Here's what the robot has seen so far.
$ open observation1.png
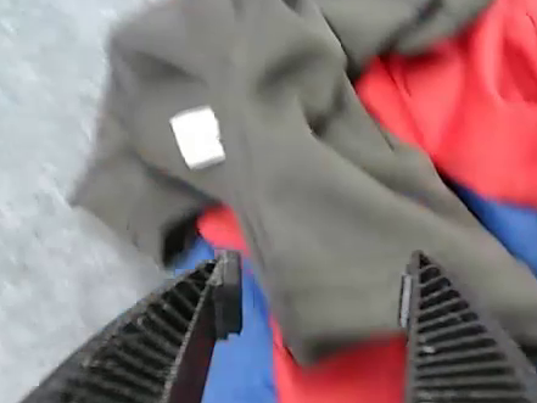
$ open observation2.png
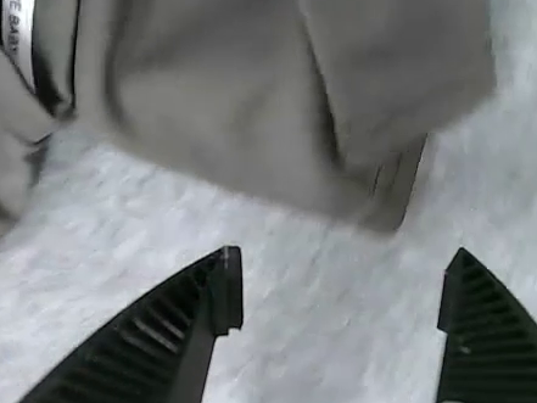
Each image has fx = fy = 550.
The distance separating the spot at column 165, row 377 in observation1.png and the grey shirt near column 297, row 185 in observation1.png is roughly 3.4 inches.
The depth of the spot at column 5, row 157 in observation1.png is 9.9 inches.
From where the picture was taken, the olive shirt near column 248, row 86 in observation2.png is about 7.8 inches away.
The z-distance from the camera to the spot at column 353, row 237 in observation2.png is 8.7 inches.
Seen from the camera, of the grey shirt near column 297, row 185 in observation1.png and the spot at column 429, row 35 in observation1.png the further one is the spot at column 429, row 35 in observation1.png.
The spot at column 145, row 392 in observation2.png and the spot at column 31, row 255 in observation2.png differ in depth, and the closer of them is the spot at column 145, row 392 in observation2.png.
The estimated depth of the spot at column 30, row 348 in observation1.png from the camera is 9.4 inches.
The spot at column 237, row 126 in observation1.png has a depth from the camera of 7.1 inches.
